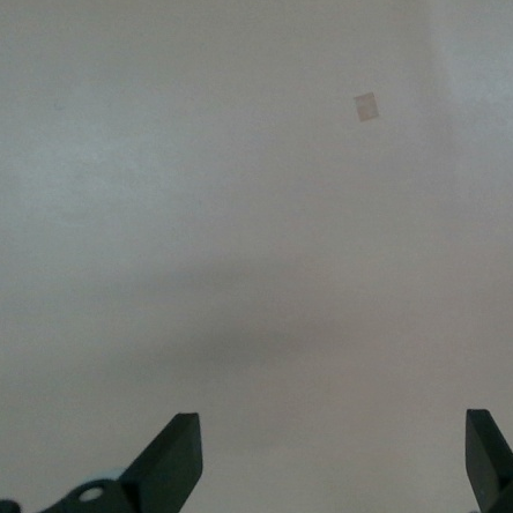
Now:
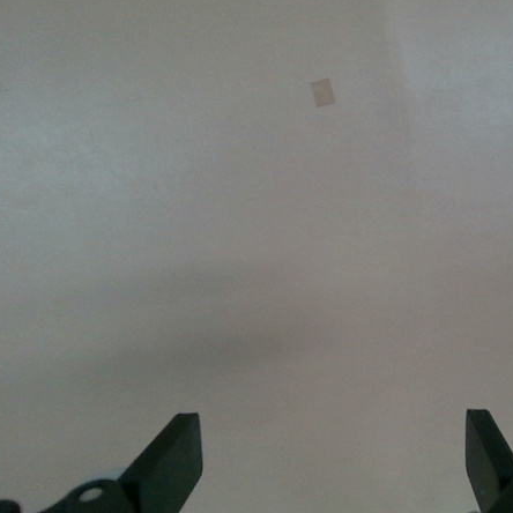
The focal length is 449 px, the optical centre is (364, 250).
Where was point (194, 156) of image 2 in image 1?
[238, 171]
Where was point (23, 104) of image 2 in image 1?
[77, 122]
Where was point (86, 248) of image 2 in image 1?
[132, 261]
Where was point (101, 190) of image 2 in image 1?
[147, 204]
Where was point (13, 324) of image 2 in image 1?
[64, 333]
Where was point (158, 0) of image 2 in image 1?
[206, 18]
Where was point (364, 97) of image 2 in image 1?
[408, 111]
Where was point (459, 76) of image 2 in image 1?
[505, 89]
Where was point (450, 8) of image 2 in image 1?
[496, 20]
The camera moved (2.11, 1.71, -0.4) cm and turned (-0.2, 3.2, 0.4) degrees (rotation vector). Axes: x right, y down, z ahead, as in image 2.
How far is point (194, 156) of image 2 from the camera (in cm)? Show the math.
Match in image 1: (238, 171)
Lens distortion: small
Without the rotation = (238, 171) rotated by (0.2, -3.2, -0.4) degrees = (210, 169)
Shift in x = 210 − 194 = 16 px
Pixels from centre = 210 − 364 = -154 px
Depth = (focal length × move right − pixels from centre × move ahead) / shift = (449 × 2.11 − (-154) × (-0.4)) / 16 = (947.39 − 61.6) / 16 = 885.79 / 16 = 55.4 cm
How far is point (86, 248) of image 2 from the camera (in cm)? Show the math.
Match in image 1: (132, 261)
Lens distortion: small
Without the rotation = (132, 261) rotated by (0.2, -3.2, -0.4) degrees = (99, 262)
Shift in y = 262 − 248 = 14 px
Pixels from centre = 262 − 250 = 12 px
Depth = (focal length × move down − pixels from centre × move ahead) / shift = (449 × 1.71 − 12 × (-0.4)) / 14 = (767.79 − (-4.8)) / 14 = 772.59 / 14 = 55.2 cm
